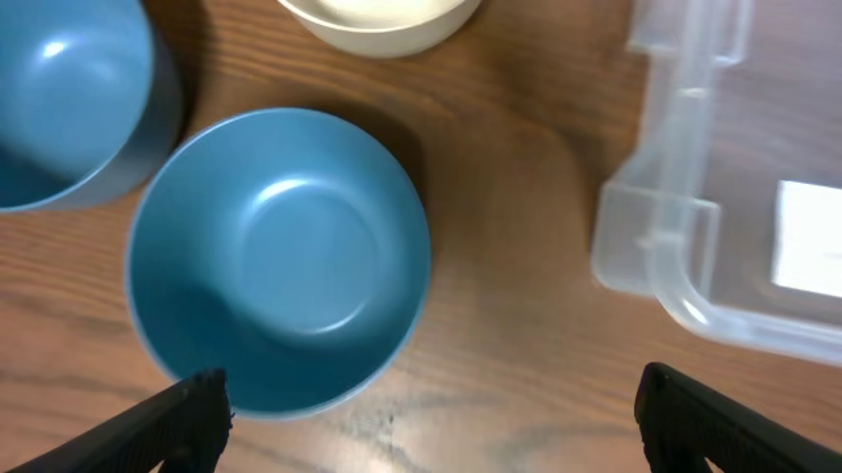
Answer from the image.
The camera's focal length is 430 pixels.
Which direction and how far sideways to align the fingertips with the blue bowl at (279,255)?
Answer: Around 9.9 centimeters to the left.
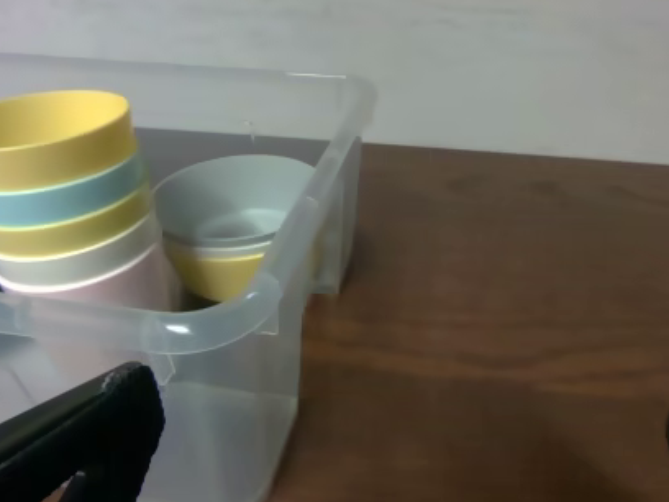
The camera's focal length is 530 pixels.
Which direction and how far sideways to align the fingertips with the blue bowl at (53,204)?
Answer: Around 14.7 centimeters to the left.
